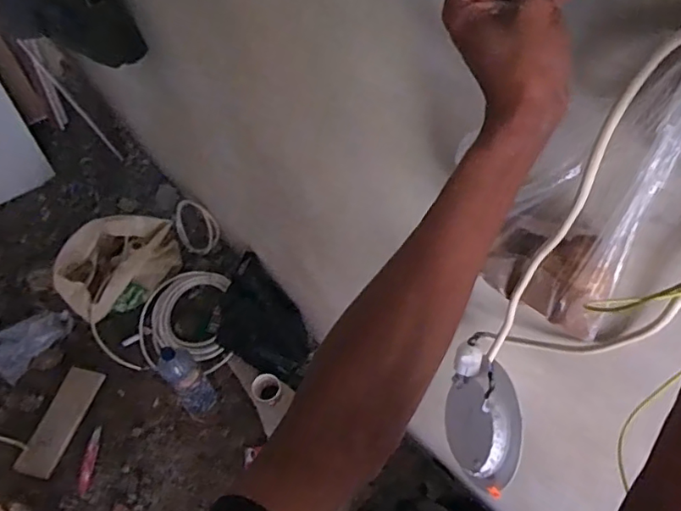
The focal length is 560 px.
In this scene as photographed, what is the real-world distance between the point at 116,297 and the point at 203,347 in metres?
0.272

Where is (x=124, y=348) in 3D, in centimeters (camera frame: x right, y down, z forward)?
(-62.3, 27.3, 165.6)

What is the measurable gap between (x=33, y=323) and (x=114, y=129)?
720 mm

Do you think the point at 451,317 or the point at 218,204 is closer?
the point at 451,317

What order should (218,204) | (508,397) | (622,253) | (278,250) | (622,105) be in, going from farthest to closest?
(218,204) → (278,250) → (508,397) → (622,253) → (622,105)

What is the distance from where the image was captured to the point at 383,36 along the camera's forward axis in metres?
0.602

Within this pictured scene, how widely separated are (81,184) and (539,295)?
1.782 metres

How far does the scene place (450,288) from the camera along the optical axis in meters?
0.369

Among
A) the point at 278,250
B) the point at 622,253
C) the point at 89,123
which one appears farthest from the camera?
the point at 89,123

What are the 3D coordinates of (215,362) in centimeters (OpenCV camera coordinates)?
(-35.0, 30.4, 159.4)

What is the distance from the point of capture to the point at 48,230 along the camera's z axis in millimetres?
1807

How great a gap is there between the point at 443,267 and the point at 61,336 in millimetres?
1493

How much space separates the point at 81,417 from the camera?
59.65 inches

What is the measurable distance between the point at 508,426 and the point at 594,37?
467mm

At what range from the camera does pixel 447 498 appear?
46.80 inches

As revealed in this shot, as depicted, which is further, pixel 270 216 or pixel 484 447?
pixel 270 216

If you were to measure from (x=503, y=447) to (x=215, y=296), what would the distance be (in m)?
1.117

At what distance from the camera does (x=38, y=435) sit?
1469 millimetres

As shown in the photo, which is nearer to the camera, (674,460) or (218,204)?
(674,460)

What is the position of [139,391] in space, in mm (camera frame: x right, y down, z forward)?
(-543, 373, 1545)

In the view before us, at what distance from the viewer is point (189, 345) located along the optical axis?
1578 millimetres

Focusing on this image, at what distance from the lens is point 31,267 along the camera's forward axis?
68.81 inches

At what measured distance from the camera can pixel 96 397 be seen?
1.532 meters
